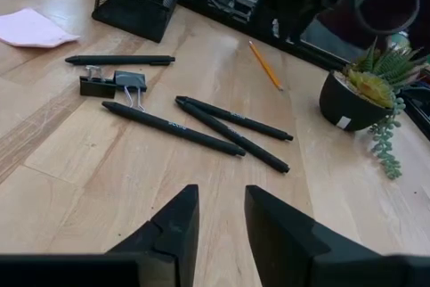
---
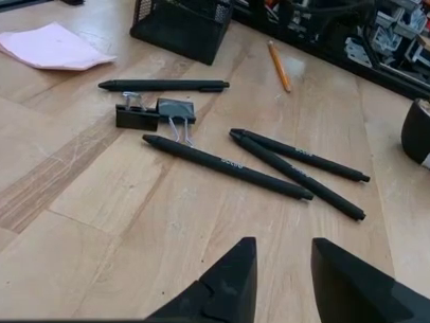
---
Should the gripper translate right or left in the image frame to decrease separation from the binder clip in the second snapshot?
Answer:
left
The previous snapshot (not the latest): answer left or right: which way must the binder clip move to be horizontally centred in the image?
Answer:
right
